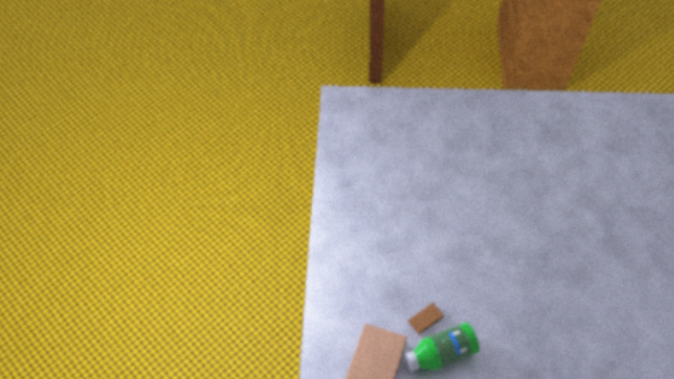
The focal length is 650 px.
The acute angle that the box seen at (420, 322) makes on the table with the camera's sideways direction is 35°.
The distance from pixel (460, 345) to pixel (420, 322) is 9.0 cm.
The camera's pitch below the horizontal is 58°.
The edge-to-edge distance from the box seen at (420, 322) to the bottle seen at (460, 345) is 2.0 cm.
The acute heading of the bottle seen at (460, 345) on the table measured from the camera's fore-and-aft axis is 72°.
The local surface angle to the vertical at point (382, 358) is 90°.
